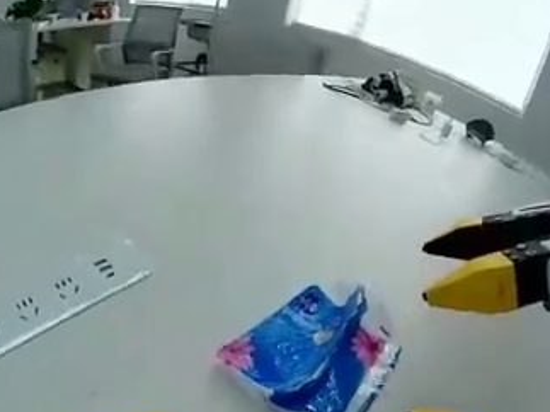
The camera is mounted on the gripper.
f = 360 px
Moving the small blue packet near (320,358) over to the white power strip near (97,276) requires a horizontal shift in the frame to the left.
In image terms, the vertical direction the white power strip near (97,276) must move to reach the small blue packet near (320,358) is down.
